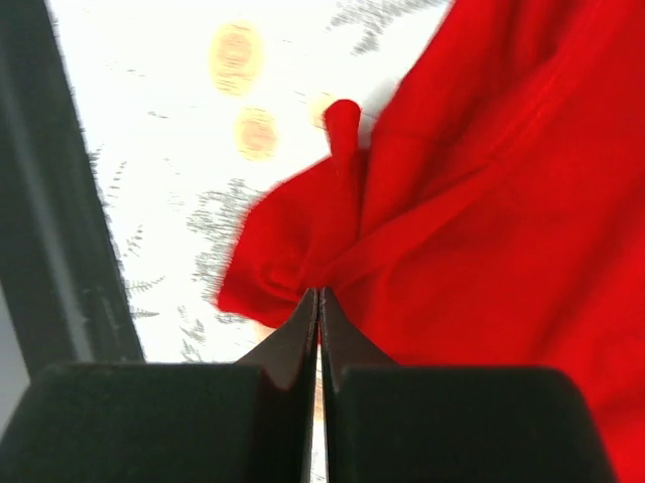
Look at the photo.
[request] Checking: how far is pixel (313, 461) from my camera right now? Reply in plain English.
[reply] The camera sees pixel (313, 461) at a depth of 7.3 cm.
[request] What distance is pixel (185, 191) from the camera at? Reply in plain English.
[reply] From where the picture was taken, pixel (185, 191) is about 22.5 cm away.
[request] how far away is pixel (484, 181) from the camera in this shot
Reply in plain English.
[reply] Pixel (484, 181) sits 16.5 cm from the camera.
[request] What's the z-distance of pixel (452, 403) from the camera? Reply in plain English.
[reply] The distance between the lens and pixel (452, 403) is 3.2 cm.
